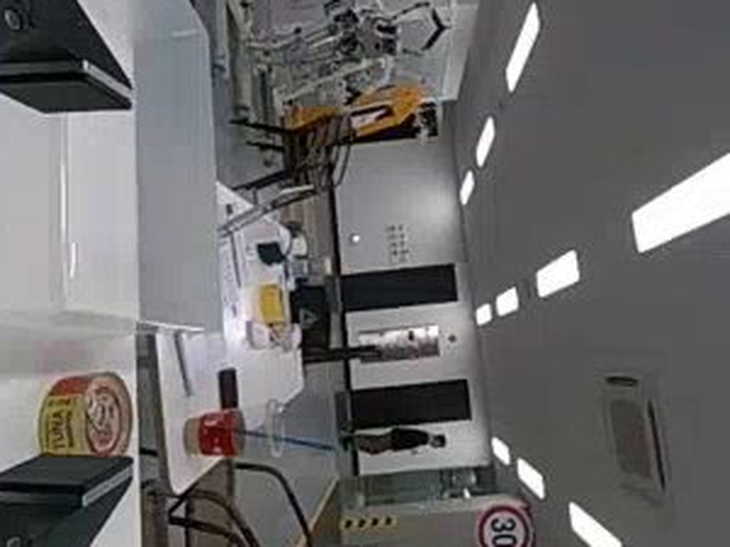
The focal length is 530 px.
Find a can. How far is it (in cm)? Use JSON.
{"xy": [83, 409], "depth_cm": 37.9}
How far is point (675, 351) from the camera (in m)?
3.133
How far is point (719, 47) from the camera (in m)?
2.510
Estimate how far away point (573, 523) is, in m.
5.062
